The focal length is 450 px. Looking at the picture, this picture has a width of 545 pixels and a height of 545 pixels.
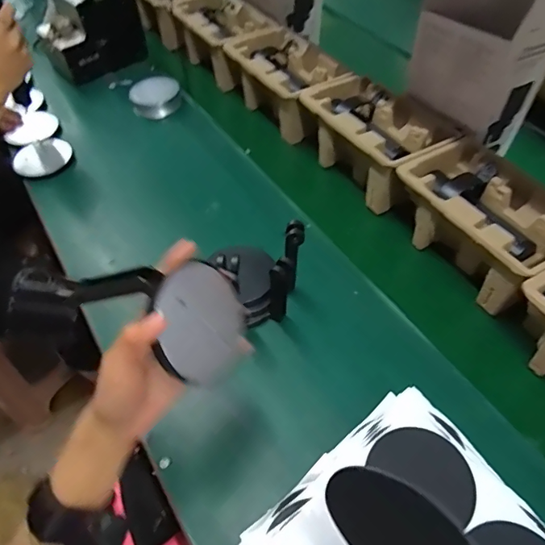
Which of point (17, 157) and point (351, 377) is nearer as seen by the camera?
point (351, 377)

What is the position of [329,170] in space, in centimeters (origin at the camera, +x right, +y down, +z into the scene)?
(9.9, -17.8, 78.7)

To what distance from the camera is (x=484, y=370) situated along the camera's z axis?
2.090 feet

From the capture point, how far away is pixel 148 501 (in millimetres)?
652

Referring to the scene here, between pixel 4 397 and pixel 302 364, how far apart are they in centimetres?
100.9

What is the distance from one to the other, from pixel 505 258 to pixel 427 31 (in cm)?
36.0

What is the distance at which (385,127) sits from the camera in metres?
0.71

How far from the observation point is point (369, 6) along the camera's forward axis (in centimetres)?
169.6

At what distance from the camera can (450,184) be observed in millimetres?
603

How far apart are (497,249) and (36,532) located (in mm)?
530

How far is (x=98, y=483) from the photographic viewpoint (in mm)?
371

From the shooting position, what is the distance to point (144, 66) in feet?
3.25

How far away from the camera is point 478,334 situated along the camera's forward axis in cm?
64.3

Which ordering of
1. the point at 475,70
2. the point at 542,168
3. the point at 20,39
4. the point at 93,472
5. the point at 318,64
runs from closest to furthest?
the point at 93,472 < the point at 475,70 < the point at 20,39 < the point at 318,64 < the point at 542,168

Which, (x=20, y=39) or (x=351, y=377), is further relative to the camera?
(x=20, y=39)

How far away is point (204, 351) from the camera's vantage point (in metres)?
0.42

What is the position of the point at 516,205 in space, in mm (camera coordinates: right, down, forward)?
(330, -91, 610)

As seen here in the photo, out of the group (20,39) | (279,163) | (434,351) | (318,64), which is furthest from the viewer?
(279,163)

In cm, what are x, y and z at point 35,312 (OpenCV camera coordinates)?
(-43.2, 7.3, 82.7)

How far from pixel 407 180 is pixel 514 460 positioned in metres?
0.36

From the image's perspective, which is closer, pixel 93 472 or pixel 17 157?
pixel 93 472

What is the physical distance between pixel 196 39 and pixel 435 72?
52.8 centimetres

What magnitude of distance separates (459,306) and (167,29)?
0.89 meters
